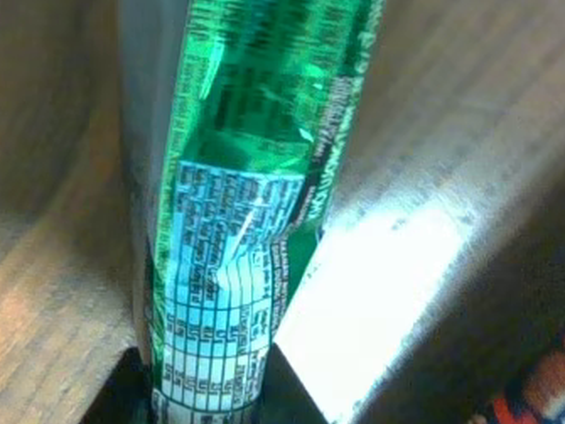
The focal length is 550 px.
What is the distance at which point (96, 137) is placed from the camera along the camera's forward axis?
88mm

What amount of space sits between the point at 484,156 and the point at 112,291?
6.8cm

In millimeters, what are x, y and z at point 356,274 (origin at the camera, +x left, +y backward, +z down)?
(-12, -100, 11)

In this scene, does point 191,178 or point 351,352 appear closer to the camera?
point 191,178

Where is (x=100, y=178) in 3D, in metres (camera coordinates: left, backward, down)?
(0.032, -0.091, -0.006)

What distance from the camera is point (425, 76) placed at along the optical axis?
86 mm

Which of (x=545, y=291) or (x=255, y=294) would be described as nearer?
(x=255, y=294)

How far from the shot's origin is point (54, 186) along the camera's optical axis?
92 mm

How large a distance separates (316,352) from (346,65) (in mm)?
57

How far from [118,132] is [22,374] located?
5.7 centimetres

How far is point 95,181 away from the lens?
9.2 cm

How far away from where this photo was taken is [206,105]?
0.07 m

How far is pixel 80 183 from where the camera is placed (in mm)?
92

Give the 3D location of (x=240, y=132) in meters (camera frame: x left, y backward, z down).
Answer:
(0.005, -0.068, -0.010)

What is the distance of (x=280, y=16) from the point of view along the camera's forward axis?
6.6cm

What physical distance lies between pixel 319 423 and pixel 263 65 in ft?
0.15

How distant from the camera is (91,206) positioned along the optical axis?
0.306 ft

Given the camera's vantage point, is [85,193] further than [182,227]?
Yes

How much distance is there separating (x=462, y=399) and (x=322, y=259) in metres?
0.04

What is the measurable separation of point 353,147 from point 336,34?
24 millimetres

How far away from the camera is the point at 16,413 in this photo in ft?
0.37

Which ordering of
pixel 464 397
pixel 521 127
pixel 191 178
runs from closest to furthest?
pixel 191 178
pixel 521 127
pixel 464 397

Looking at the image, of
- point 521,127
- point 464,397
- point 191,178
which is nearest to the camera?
point 191,178
